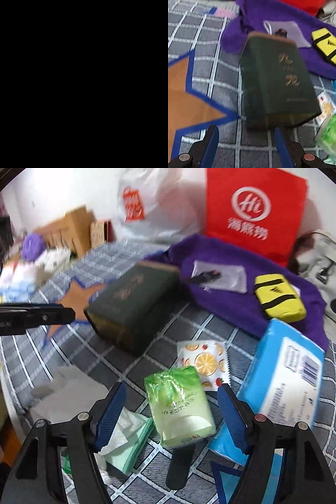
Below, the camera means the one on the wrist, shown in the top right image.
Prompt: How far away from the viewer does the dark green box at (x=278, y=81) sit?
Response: 15.6 cm

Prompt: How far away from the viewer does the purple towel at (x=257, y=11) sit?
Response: 34.0 cm

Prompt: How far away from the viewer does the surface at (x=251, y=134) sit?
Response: 17.7 cm

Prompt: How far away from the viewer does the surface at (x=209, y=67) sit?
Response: 20.2 cm

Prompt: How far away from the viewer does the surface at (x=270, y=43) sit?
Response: 18.9 cm

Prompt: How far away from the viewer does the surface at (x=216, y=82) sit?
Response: 19.4 cm

